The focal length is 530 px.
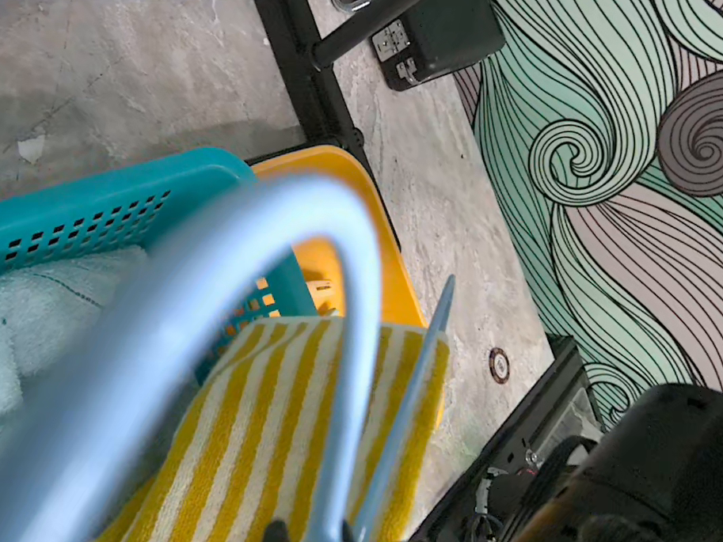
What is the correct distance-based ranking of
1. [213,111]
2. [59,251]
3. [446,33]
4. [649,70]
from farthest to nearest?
[649,70] > [446,33] > [213,111] > [59,251]

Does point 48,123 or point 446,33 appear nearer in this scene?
point 48,123

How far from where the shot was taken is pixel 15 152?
31.9cm

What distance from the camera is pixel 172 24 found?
42.0cm

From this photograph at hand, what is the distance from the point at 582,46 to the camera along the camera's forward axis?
690mm

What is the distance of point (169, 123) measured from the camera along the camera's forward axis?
0.404 meters

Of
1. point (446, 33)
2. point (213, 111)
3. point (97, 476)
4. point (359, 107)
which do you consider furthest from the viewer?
point (446, 33)

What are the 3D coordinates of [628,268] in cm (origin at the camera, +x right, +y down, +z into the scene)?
(35.1, -0.6, 75.5)

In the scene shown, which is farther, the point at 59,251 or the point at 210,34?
the point at 210,34

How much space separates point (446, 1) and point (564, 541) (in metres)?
0.588

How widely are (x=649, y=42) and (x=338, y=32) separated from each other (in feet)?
1.331

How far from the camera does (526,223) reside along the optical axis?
0.813 meters

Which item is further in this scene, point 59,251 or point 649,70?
point 649,70

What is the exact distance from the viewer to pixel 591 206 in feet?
2.469

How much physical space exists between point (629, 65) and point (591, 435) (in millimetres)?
460

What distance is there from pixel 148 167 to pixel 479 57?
20.76 inches

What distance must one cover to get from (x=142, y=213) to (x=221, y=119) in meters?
0.167

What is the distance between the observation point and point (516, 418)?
0.667 m

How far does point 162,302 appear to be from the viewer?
51mm

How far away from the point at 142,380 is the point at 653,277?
0.795 meters

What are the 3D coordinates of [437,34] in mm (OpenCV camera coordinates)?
(82, -250, 597)

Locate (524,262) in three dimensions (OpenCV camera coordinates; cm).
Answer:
(24.0, -1.5, 83.6)

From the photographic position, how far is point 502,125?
30.75 inches
